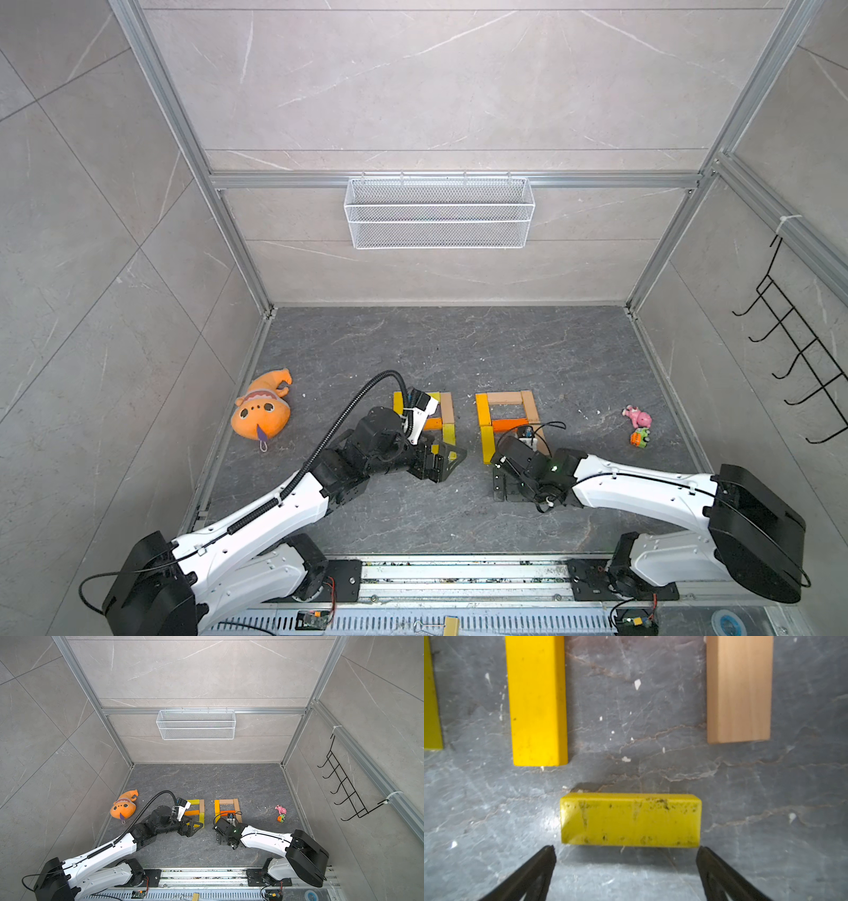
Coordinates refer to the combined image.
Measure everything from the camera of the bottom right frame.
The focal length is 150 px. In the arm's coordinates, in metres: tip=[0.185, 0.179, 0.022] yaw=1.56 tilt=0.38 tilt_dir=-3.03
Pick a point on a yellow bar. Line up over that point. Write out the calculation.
Yellow bar: at (537, 700)
Spot straight below the gripper: (630, 839)
Gap right in the image ≈ -0.056 m
Gap up in the image ≈ 0.088 m
Image right, in the arm's axes = (cos(yaw), sin(yaw)) = (cos(1.56), sin(1.56)) = (0.011, 1.000)
Image up, in the arm's axes = (-sin(yaw), cos(yaw)) = (-1.000, 0.011)
Move = gap right × image right + gap up × image up = -0.056 × (0.011, 1.000) + 0.088 × (-1.000, 0.011) = (-0.089, -0.055) m
New position = tip + move = (0.185, 0.179) + (-0.089, -0.055) = (0.096, 0.124) m
Distance to move = √((-0.089)² + (-0.055)²) = 0.105 m
Already lined up (within 0.02 m)? 0.105 ≥ 0.02, so no
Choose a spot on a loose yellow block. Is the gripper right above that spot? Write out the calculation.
Loose yellow block: at (630, 819)
Spot straight below the gripper: (630, 839)
Gap right in the image ≈ 0.001 m
Gap up in the image ≈ 0.021 m
Image right, in the arm's axes = (cos(yaw), sin(yaw)) = (cos(1.56), sin(1.56)) = (0.011, 1.000)
Image up, in the arm's axes = (-sin(yaw), cos(yaw)) = (-1.000, 0.011)
Move = gap right × image right + gap up × image up = 0.001 × (0.011, 1.000) + 0.021 × (-1.000, 0.011) = (-0.021, 0.001) m
New position = tip + move = (0.185, 0.179) + (-0.021, 0.001) = (0.164, 0.180) m
Distance to move = √((-0.021)² + 0.001²) = 0.021 m
Lined up (within 0.02 m)? 0.021 ≥ 0.02, so no
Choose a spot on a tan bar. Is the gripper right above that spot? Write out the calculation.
Tan bar: at (738, 688)
Spot straight below the gripper: (630, 839)
Gap right in the image ≈ 0.062 m
Gap up in the image ≈ 0.094 m
Image right, in the arm's axes = (cos(yaw), sin(yaw)) = (cos(1.56), sin(1.56)) = (0.011, 1.000)
Image up, in the arm's axes = (-sin(yaw), cos(yaw)) = (-1.000, 0.011)
Move = gap right × image right + gap up × image up = 0.062 × (0.011, 1.000) + 0.094 × (-1.000, 0.011) = (-0.093, 0.063) m
New position = tip + move = (0.185, 0.179) + (-0.093, 0.063) = (0.092, 0.242) m
Distance to move = √((-0.093)² + 0.063²) = 0.112 m
Lined up (within 0.02 m)? 0.112 ≥ 0.02, so no
